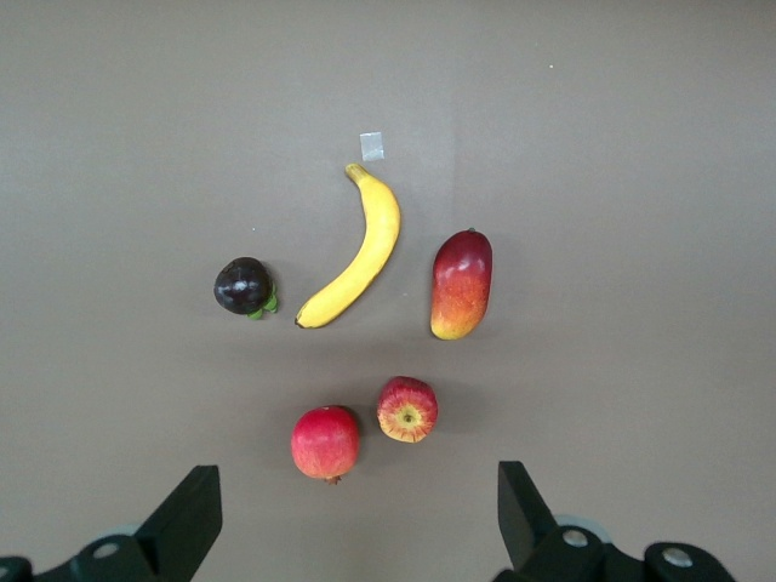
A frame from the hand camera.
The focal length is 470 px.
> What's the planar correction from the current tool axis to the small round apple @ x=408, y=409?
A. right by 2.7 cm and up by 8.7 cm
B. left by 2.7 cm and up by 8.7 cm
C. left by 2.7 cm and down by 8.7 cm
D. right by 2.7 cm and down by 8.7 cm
D
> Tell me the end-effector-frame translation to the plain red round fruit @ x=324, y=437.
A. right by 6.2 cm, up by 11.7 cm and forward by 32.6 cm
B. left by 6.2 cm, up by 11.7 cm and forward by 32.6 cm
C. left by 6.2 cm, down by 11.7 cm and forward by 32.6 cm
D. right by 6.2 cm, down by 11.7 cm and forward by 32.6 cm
C
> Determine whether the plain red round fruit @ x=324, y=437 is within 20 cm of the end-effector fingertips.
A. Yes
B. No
B
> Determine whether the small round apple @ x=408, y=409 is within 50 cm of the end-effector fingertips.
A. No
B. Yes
B
